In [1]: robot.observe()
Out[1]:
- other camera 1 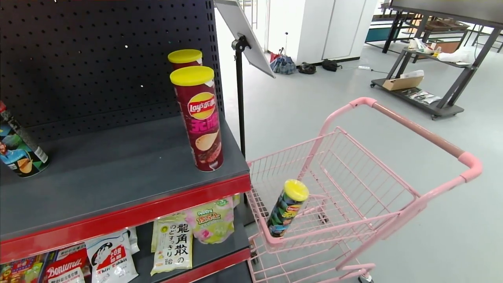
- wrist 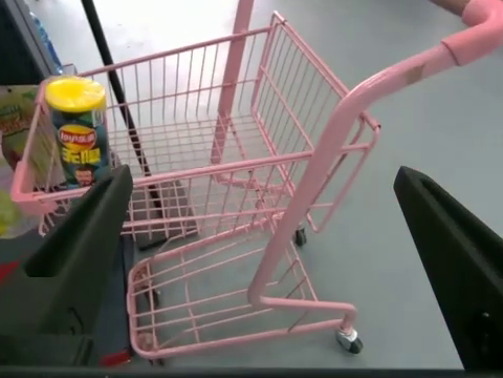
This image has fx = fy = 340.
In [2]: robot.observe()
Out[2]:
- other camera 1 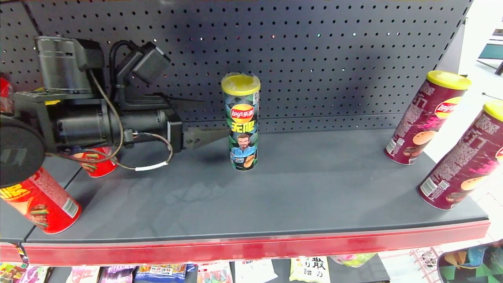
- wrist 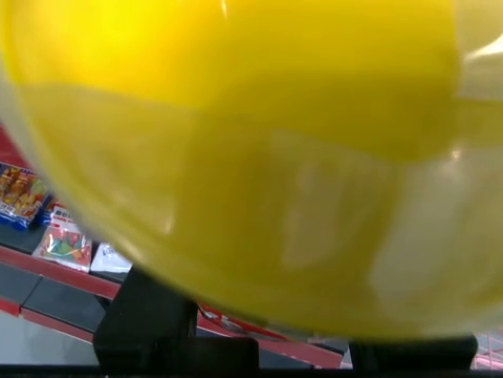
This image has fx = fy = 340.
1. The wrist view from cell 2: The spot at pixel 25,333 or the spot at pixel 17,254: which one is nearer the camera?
the spot at pixel 17,254
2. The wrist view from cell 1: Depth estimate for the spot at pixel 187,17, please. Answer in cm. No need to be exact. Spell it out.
two hundred forty-six centimetres
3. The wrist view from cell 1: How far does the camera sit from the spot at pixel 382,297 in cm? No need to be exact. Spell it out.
one hundred fifteen centimetres
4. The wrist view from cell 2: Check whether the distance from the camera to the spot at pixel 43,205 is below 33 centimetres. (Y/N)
N
